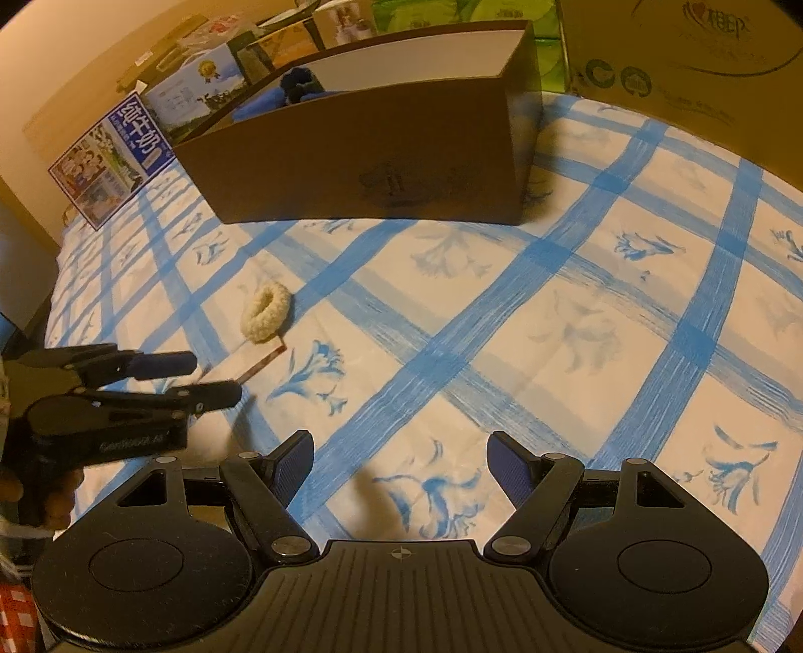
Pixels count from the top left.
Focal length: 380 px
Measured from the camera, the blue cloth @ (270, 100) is 35.7 cm away.
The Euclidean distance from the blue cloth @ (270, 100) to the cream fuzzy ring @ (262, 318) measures 29.5 cm.
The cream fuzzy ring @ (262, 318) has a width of 4.8 cm.
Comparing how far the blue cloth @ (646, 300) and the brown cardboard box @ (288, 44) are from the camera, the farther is the brown cardboard box.
